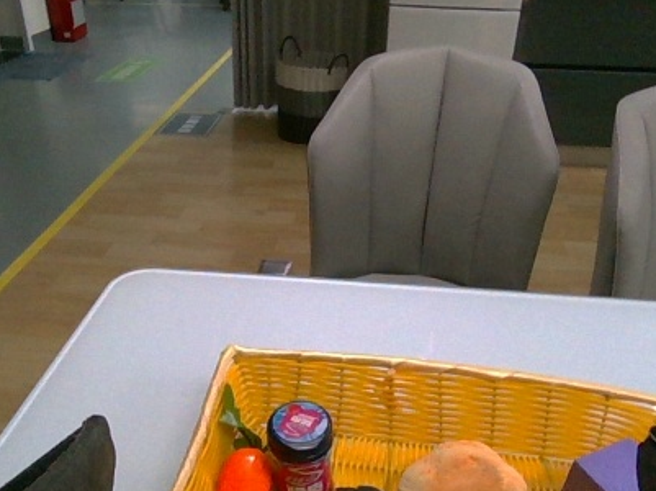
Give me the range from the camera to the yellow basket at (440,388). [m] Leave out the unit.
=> 0.548
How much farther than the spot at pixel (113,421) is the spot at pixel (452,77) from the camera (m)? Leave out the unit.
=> 0.456
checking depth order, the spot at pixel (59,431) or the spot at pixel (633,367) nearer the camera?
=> spot at pixel (59,431)
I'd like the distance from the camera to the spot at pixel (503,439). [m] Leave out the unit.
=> 0.548
